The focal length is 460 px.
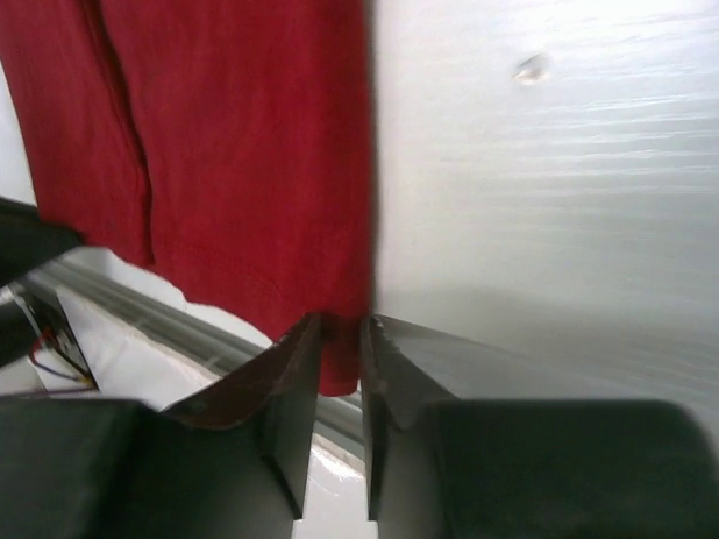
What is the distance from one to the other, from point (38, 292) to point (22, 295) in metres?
0.04

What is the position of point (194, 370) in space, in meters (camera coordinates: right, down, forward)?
(-0.096, 0.059, 0.263)

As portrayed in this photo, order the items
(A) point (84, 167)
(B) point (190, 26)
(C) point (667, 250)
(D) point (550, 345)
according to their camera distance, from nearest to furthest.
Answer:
(C) point (667, 250)
(D) point (550, 345)
(B) point (190, 26)
(A) point (84, 167)

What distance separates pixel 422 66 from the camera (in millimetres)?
100

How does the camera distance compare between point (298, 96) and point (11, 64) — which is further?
point (11, 64)

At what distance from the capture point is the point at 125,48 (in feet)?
0.60

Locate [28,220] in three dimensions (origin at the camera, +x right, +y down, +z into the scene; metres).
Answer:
(-0.203, -0.030, 0.276)

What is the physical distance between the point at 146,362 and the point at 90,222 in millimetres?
110

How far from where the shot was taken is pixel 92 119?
0.22 meters

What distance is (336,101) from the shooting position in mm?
116

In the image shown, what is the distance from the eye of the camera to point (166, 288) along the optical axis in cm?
25.0

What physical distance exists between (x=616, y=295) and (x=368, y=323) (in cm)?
6.4

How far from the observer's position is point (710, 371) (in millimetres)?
89

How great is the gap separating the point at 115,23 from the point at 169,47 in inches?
1.57

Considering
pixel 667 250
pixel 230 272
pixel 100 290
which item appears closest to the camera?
pixel 667 250

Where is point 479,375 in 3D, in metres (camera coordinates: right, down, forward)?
(0.034, 0.030, 0.129)

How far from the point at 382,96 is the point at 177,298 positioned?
0.18 m

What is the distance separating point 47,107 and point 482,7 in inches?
10.11

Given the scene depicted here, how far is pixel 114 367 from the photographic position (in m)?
0.39

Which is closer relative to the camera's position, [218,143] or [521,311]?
[521,311]

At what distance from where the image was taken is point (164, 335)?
0.919 feet

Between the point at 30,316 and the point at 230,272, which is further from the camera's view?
the point at 30,316

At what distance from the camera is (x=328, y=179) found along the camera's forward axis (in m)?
0.13
